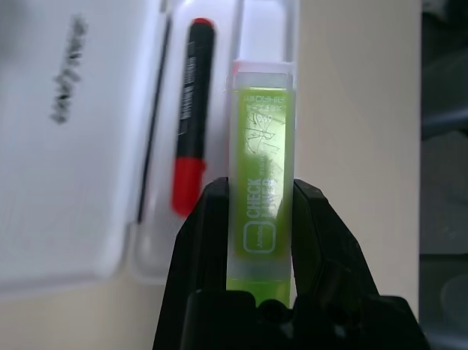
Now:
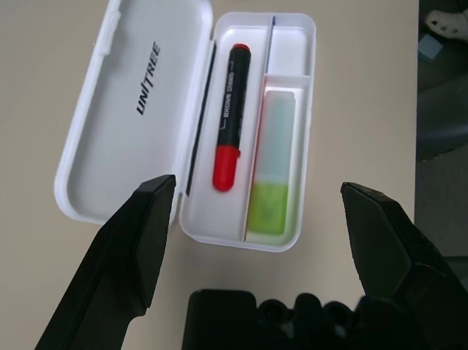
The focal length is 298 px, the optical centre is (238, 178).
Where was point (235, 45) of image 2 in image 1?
[196, 19]
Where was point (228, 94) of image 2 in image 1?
[188, 86]
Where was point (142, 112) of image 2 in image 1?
[64, 120]
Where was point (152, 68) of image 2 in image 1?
[75, 54]
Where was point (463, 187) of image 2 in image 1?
[435, 166]
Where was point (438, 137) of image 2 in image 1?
[425, 125]
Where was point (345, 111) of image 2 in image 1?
[336, 107]
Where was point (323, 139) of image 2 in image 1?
[310, 143]
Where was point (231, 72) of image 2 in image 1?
[192, 57]
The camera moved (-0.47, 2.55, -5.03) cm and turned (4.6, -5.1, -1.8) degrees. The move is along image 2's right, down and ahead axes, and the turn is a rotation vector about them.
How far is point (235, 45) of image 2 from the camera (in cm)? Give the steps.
Same point in image 1: (196, 19)
Lens distortion: small
Corrected for the turn = (196, 19) rotated by (-4.6, 5.1, 1.8) degrees = (228, 49)
Parallax in x = 228 − 235 = -7 px, too small to triangulate
Depth ≈ 24.9 cm
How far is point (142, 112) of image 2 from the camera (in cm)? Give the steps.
Same point in image 1: (64, 120)
Lens distortion: small
Corrected for the turn = (64, 120) rotated by (-4.6, 5.1, 1.8) degrees = (101, 142)
Parallax in x = 101 − 142 = -41 px
Pixels from centre = 101 − 238 = -137 px
Depth = (focal length × move right − pixels from centre × move ahead) / parallax = (298 × (-0.47) − (-137) × (-5.03)) / (-41) = (-140.06 − 689.11) / (-41) = -829.17 / (-41) = 20.2 cm
